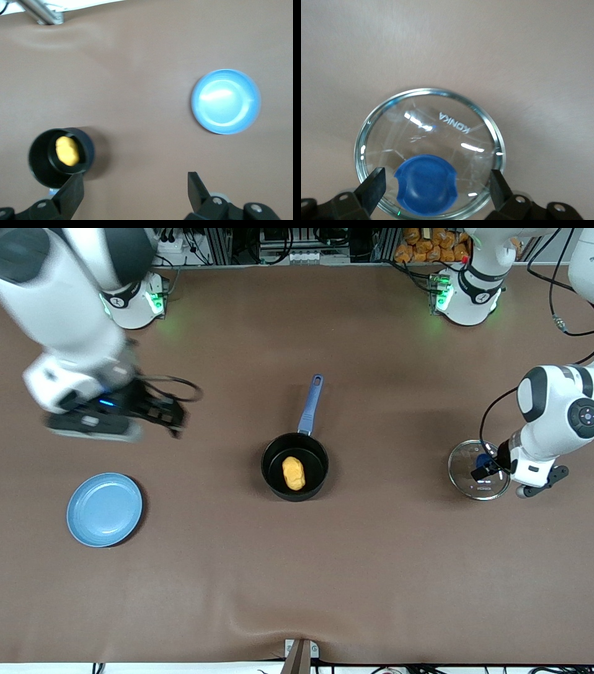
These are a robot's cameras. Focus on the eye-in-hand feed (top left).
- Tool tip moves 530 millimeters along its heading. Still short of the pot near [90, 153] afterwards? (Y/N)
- N
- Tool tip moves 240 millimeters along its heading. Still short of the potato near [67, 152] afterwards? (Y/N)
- Y
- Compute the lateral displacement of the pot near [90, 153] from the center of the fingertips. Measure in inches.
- I'd say 5.9 inches to the left.
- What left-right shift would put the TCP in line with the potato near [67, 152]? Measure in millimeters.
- Around 227 millimeters to the left.
